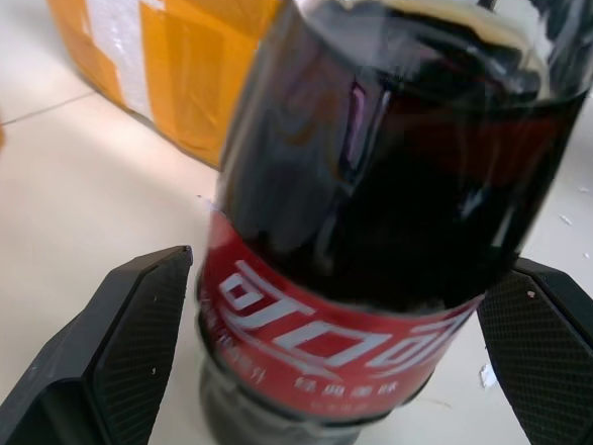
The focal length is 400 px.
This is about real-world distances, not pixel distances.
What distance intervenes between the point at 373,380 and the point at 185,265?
4.8 cm

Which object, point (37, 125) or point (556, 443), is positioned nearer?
point (556, 443)

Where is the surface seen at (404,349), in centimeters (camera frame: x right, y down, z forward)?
(1.9, 2.2, 6.9)

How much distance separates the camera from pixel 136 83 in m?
0.21

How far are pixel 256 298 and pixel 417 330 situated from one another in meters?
0.03

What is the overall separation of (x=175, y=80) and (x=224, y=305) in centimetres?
14.8

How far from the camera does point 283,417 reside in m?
0.08

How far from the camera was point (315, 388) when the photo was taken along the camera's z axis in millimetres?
71

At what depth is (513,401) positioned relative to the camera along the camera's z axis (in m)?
0.08

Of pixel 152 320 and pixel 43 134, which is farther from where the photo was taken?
pixel 43 134

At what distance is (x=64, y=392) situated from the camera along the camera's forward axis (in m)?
0.06

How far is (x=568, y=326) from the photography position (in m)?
0.07

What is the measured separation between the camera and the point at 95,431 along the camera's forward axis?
2.29 inches

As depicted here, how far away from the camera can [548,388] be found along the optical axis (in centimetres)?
7.0

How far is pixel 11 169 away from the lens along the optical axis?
0.20 metres

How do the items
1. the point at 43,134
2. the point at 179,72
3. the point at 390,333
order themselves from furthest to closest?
the point at 43,134 > the point at 179,72 > the point at 390,333

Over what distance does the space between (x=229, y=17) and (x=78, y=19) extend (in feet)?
0.34

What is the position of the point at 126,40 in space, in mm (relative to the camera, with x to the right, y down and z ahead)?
(-81, -87, 190)

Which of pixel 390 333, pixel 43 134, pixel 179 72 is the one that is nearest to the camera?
pixel 390 333

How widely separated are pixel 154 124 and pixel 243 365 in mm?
206

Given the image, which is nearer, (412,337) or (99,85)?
(412,337)

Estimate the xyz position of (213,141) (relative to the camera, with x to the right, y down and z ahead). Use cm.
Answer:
(-4.3, -4.2, 20.6)
